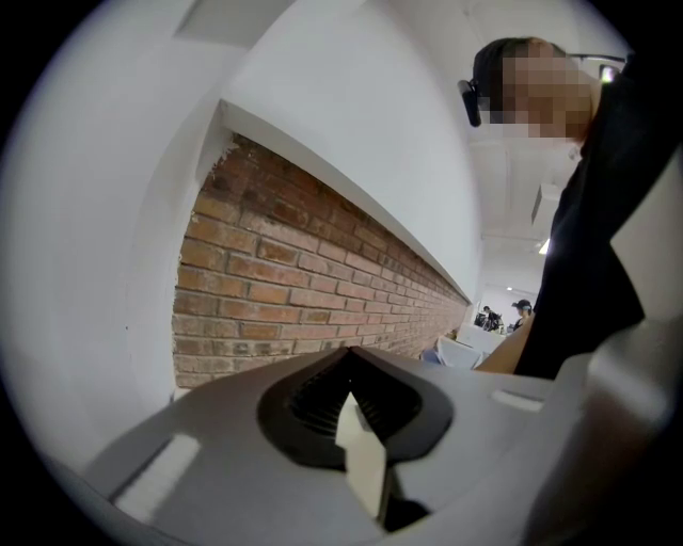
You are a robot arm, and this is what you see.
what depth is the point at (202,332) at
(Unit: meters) 0.319m
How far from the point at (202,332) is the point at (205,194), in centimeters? 33.6cm
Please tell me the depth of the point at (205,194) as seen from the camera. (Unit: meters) 0.283m
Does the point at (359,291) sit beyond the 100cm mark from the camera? no
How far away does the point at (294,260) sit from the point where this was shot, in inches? 18.2in
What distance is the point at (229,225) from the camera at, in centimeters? 33.5cm
